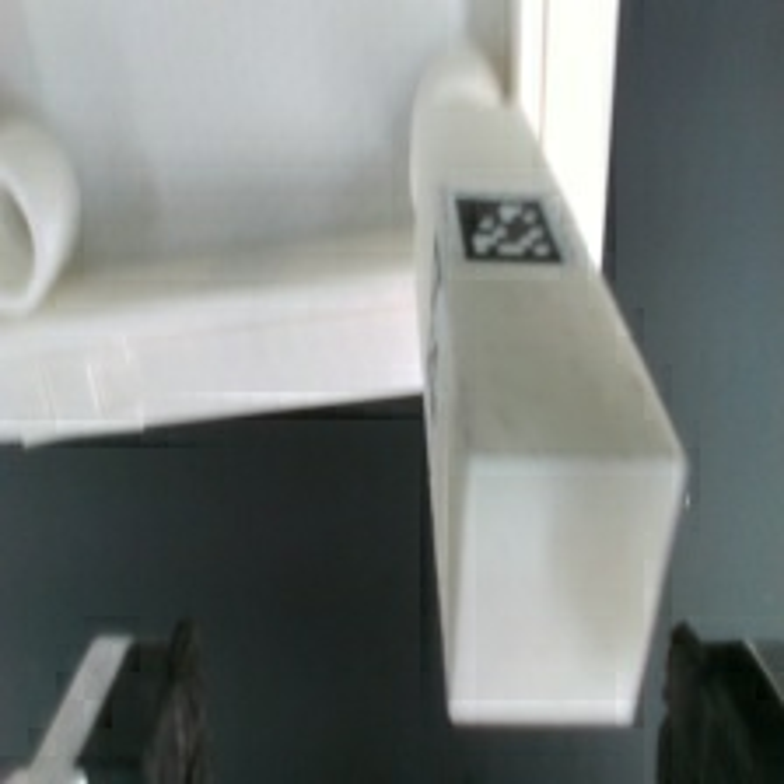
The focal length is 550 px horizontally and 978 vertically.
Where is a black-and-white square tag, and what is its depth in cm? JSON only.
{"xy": [495, 229], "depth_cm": 12.0}
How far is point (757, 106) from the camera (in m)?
0.204
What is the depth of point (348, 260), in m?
0.203
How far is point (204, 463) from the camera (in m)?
0.256
